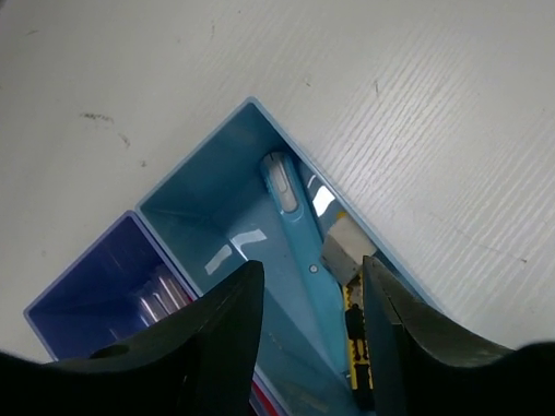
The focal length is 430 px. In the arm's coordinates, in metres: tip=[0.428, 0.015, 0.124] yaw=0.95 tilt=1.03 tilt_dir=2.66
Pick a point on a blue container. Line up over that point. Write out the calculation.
Blue container: at (89, 310)
Where the gripper would land: (342, 269)
Gap right in the picture ≈ -0.138 m
Gap up in the picture ≈ -0.020 m
Picture right, in the arm's axes = (cos(yaw), sin(yaw)) = (cos(0.95), sin(0.95)) = (0.582, 0.813)
Picture up, in the arm's axes = (-sin(yaw), cos(yaw)) = (-0.813, 0.582)
Move = gap right · picture right + gap up · picture up = -0.138 · (0.582, 0.813) + (-0.020) · (-0.813, 0.582) = (-0.064, -0.124) m
Goal = tip + move = (0.428, 0.015) + (-0.064, -0.124) = (0.364, -0.109) m
Length of the move = √((-0.064)² + (-0.124)²) = 0.140 m
Already lined up (within 0.02 m)? 0.140 ≥ 0.02, so no
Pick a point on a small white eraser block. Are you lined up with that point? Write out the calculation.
Small white eraser block: at (345, 245)
Where the gripper would land: (342, 269)
Gap right in the picture ≈ 0.006 m
Gap up in the picture ≈ 0.009 m
Picture right, in the arm's axes = (cos(yaw), sin(yaw)) = (cos(0.95), sin(0.95)) = (0.582, 0.813)
Picture up, in the arm's axes = (-sin(yaw), cos(yaw)) = (-0.813, 0.582)
Move = gap right · picture right + gap up · picture up = 0.006 · (0.582, 0.813) + 0.009 · (-0.813, 0.582) = (-0.004, 0.010) m
Goal = tip + move = (0.428, 0.015) + (-0.004, 0.010) = (0.424, 0.025) m
Length of the move = √((-0.004)² + 0.010²) = 0.011 m
Lined up (within 0.02 m)? 0.011 < 0.02, so yes
